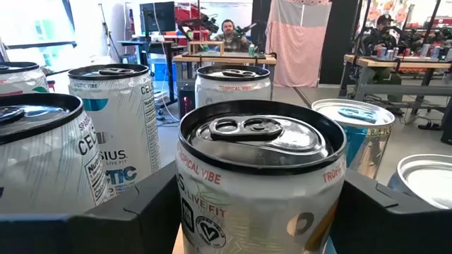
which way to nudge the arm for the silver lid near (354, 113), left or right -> right
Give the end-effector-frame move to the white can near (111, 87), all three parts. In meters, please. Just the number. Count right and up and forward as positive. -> (-0.086, 0.030, 0.053)
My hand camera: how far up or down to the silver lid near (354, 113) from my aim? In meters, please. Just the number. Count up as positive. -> 0.013
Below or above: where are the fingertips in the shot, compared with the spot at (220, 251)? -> above
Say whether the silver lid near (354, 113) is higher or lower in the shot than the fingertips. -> higher
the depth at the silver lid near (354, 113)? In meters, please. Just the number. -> 0.153
